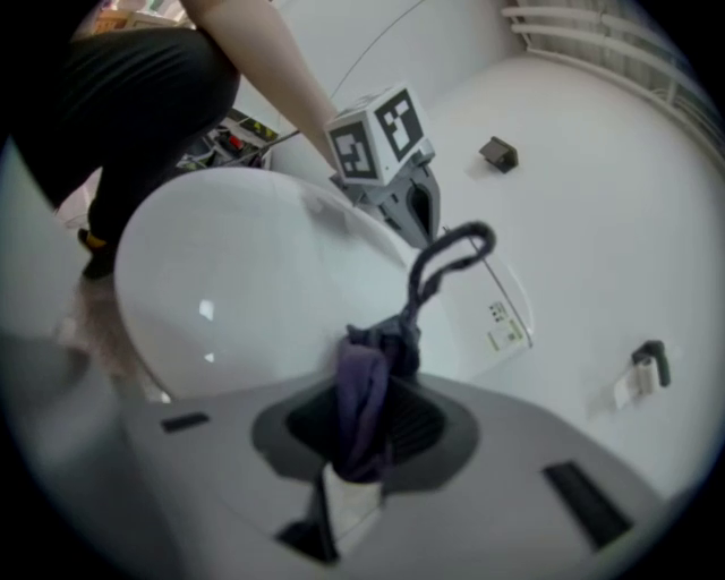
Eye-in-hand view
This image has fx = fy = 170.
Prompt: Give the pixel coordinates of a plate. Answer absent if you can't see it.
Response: absent

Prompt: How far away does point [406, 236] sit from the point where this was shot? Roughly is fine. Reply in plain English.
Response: Point [406, 236] lies at roughly 9 inches from the camera.

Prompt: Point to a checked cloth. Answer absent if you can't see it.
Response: absent

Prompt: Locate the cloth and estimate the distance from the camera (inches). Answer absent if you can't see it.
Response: [368, 391], 3 inches

